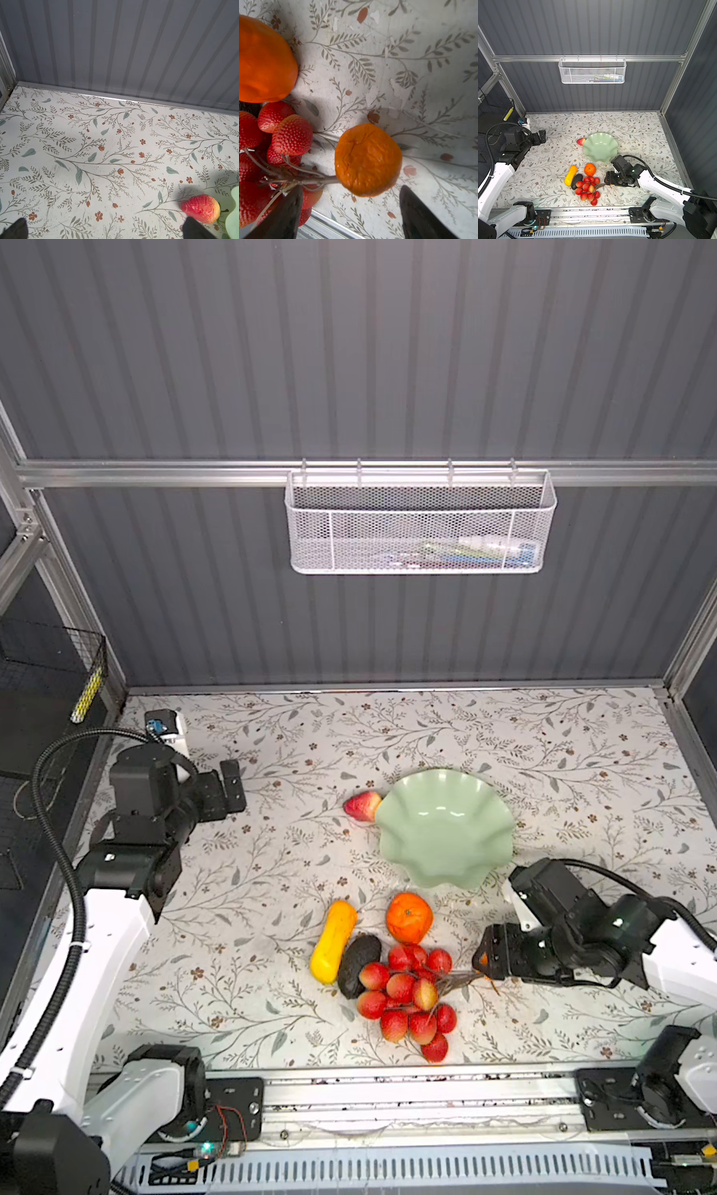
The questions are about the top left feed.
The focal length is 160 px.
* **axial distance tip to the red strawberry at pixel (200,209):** 5.9 inches
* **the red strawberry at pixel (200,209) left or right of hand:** Right
